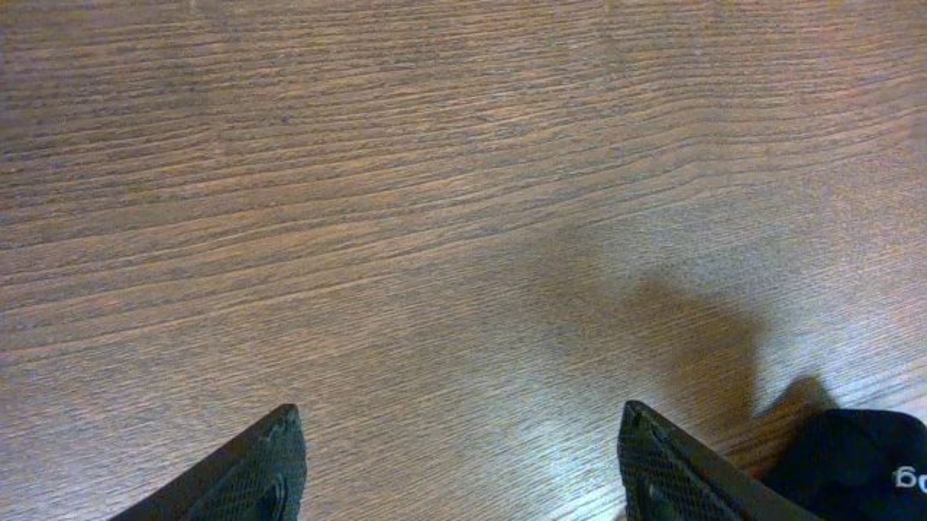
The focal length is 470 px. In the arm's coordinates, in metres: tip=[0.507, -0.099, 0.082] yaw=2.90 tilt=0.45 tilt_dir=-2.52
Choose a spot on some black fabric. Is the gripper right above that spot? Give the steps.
Black fabric: at (845, 456)
Where the gripper would land: (390, 321)
Offset right in the picture ≈ 0.234 m
Offset up in the picture ≈ -0.082 m
Picture right, in the arm's axes = (cos(yaw), sin(yaw)) = (cos(2.90), sin(2.90)) = (-0.971, 0.239)
Picture up, in the arm's axes = (-sin(yaw), cos(yaw)) = (-0.239, -0.971)
Move = offset right * picture right + offset up * picture up = 0.234 * (-0.971, 0.239) + (-0.082) * (-0.239, -0.971) = (-0.208, 0.136) m
Goal = tip + move = (0.507, -0.099) + (-0.208, 0.136) = (0.299, 0.037) m
Length of the move = sqrt((-0.208)^2 + 0.136^2) = 0.249 m
Lined up (within 0.02 m)? 0.249 >= 0.02, so no
